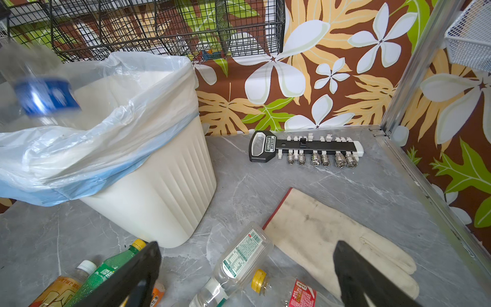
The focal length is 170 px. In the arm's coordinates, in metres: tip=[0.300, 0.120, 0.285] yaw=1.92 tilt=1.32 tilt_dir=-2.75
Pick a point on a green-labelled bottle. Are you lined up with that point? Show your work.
Green-labelled bottle: pixel (116, 261)
Spot straight below the gripper: below the image
Offset right in the image ≈ -0.274 m
Offset up in the image ≈ 0.081 m
Image right, in the arm's axes = (cos(yaw), sin(yaw)) = (cos(1.92), sin(1.92)) = (-0.342, 0.940)
Image up, in the arm's axes = (-sin(yaw), cos(yaw)) = (-0.940, -0.342)
Move = offset right * image right + offset up * image up = -0.274 * (-0.342, 0.940) + 0.081 * (-0.940, -0.342) = (0.018, -0.285) m
New position = tip + move = (0.300, 0.120) + (0.018, -0.285) = (0.318, -0.165) m
Distance to move = sqrt(0.018^2 + (-0.285)^2) = 0.286 m
Lined up (within 0.02 m)? 0.286 >= 0.02, so no
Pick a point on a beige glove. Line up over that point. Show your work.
Beige glove: pixel (305, 227)
Spot straight below the gripper: below the image
Offset right in the image ≈ 0.091 m
Offset up in the image ≈ 0.133 m
Image right, in the arm's axes = (cos(yaw), sin(yaw)) = (cos(1.92), sin(1.92)) = (-0.342, 0.940)
Image up, in the arm's axes = (-sin(yaw), cos(yaw)) = (-0.940, -0.342)
Move = offset right * image right + offset up * image up = 0.091 * (-0.342, 0.940) + 0.133 * (-0.940, -0.342) = (-0.156, 0.040) m
New position = tip + move = (0.300, 0.120) + (-0.156, 0.040) = (0.144, 0.160) m
Distance to move = sqrt((-0.156)^2 + 0.040^2) = 0.161 m
Lined up already (within 0.02 m)? 0.161 >= 0.02, so no
